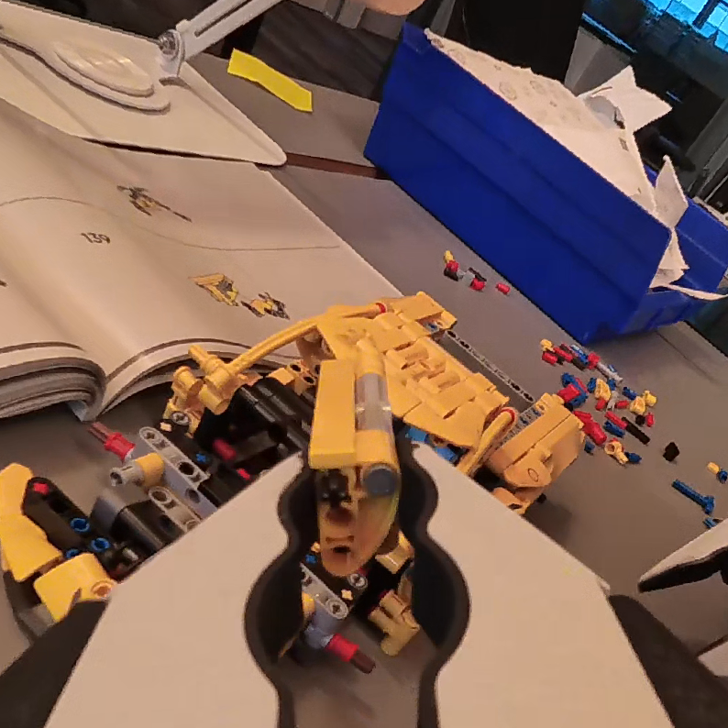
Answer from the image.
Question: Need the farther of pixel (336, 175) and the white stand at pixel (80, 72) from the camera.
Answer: pixel (336, 175)

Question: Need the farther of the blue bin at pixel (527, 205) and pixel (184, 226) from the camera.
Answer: blue bin at pixel (527, 205)

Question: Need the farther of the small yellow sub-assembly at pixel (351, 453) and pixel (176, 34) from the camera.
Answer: pixel (176, 34)

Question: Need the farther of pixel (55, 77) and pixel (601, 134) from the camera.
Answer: pixel (601, 134)

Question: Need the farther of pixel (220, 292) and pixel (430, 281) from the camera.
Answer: pixel (430, 281)

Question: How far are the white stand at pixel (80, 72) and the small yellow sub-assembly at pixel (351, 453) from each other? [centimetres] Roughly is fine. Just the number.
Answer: 45

